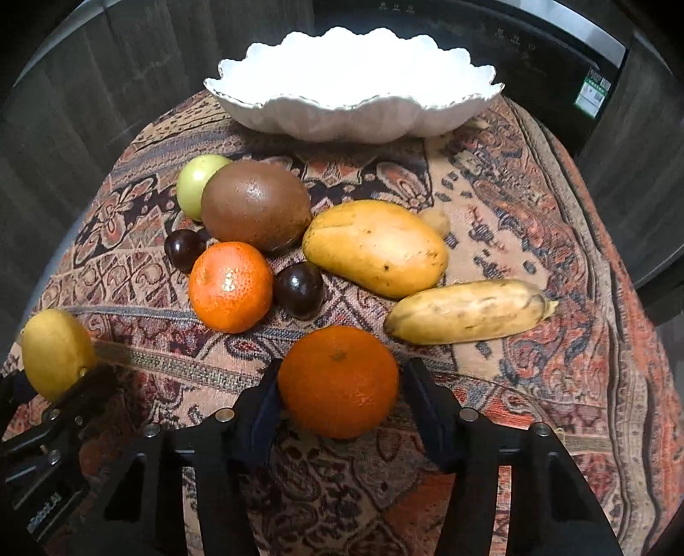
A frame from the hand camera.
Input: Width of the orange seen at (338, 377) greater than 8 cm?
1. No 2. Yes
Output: 1.
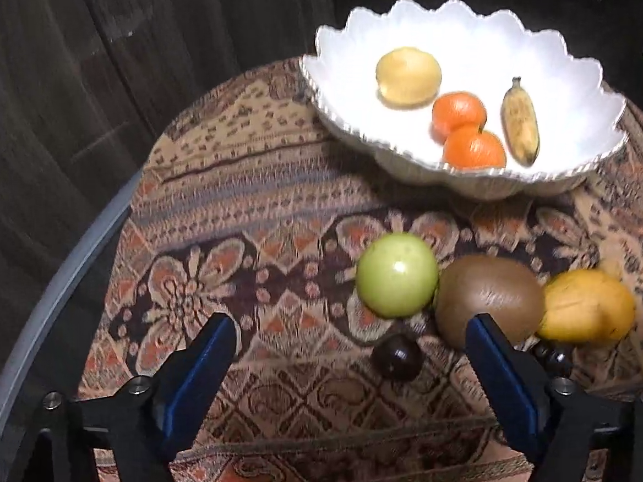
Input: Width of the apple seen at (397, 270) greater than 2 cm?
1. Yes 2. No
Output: 1.
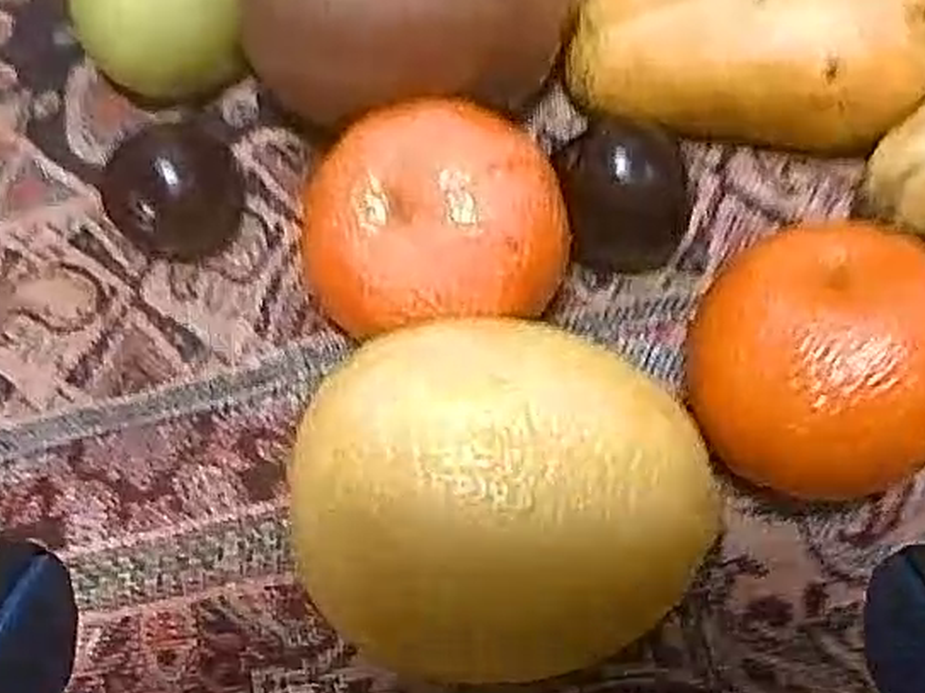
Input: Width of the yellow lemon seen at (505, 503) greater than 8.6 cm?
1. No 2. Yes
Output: 1.
